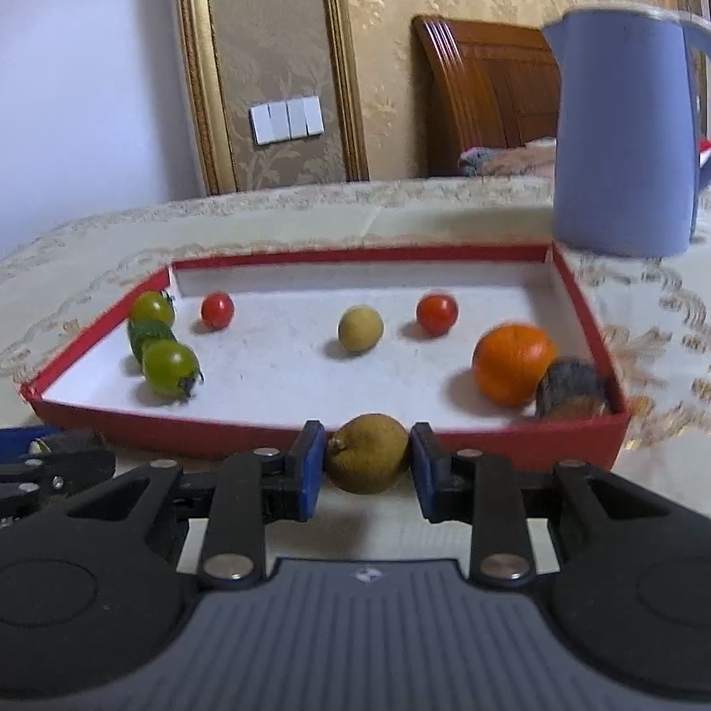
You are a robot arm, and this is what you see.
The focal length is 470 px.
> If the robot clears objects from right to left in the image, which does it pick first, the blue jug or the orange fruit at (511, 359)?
the blue jug
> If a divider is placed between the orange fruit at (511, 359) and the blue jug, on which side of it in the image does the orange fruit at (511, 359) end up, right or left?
left
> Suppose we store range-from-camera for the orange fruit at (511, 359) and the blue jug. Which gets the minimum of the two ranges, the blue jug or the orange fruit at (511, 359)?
the orange fruit
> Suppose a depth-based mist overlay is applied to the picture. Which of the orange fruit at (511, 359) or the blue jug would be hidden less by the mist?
the orange fruit
